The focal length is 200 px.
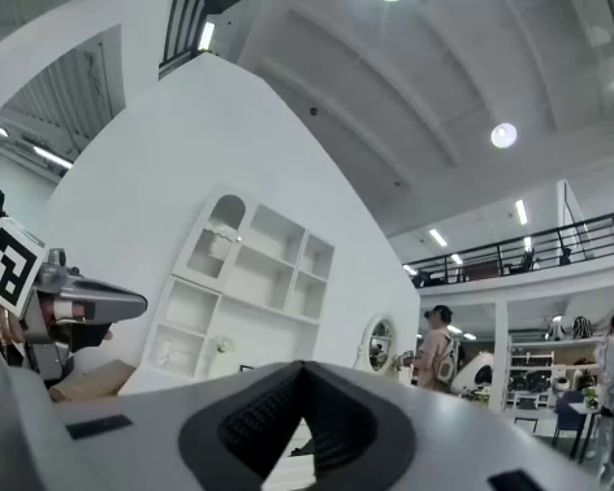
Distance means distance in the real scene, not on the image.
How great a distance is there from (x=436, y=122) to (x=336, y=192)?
4097mm

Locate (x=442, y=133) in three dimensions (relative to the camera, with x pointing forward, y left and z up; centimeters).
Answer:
(397.3, -331.4, 285.3)

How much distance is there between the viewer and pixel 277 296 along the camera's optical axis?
133.3 centimetres

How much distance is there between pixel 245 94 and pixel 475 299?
5199 millimetres

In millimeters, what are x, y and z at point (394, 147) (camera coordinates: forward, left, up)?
(4803, -2339, 2685)

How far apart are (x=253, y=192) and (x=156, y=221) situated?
727mm

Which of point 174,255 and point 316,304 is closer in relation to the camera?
point 174,255

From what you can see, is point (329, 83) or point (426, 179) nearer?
point (329, 83)

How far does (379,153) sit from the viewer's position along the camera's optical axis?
503.8 cm

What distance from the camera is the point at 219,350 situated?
3.149ft

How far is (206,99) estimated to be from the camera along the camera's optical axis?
4.777ft

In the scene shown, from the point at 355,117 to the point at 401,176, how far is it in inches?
84.68

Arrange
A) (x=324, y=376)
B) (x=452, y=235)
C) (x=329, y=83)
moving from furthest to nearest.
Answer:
1. (x=452, y=235)
2. (x=329, y=83)
3. (x=324, y=376)

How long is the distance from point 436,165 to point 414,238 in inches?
91.35

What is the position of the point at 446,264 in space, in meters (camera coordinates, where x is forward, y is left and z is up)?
(4.308, -3.526, -0.414)

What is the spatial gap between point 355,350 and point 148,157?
7.711 ft

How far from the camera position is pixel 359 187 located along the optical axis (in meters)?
5.158

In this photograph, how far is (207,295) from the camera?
1136 millimetres

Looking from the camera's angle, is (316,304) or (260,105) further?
(260,105)

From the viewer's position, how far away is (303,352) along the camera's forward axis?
128.6 cm

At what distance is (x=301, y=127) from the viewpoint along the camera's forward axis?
206.6cm

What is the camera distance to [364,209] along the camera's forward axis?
2341 millimetres

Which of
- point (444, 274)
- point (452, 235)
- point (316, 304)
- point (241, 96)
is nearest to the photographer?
point (316, 304)
